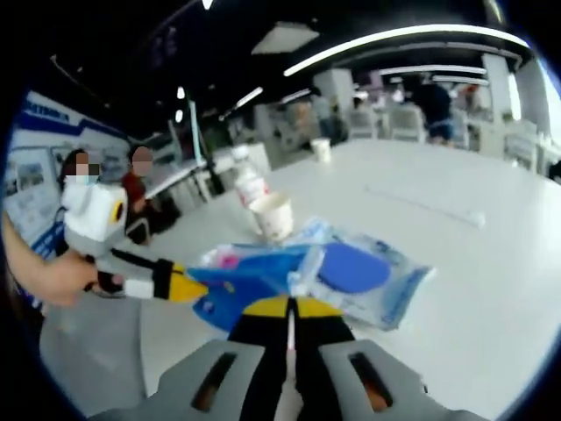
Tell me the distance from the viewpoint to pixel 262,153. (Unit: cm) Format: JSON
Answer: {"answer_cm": 209.1}
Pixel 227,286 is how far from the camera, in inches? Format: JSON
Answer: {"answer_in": 6.6}
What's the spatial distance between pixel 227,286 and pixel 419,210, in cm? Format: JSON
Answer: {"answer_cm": 35.3}
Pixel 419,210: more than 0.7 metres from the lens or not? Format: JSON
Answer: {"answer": false}
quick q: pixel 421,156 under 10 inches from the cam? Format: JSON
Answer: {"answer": false}
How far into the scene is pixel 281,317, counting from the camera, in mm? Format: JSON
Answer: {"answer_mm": 79}
